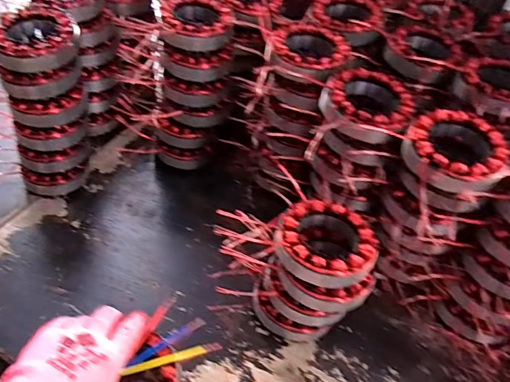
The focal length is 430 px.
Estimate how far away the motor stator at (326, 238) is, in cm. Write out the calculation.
Edges: (273, 246), (378, 246)
Real span ≈ 9.7 cm
Span in pixels = 378 - 273 = 105 px
Distance = focal length × real span / span in pixels = 430 × 9.7 / 105 = 39.7 cm
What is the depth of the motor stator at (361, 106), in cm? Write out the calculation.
Edges: (318, 105), (416, 105)
Real span ≈ 9.7 cm
Span in pixels = 416 - 318 = 98 px
Distance = focal length × real span / span in pixels = 430 × 9.7 / 98 = 42.6 cm
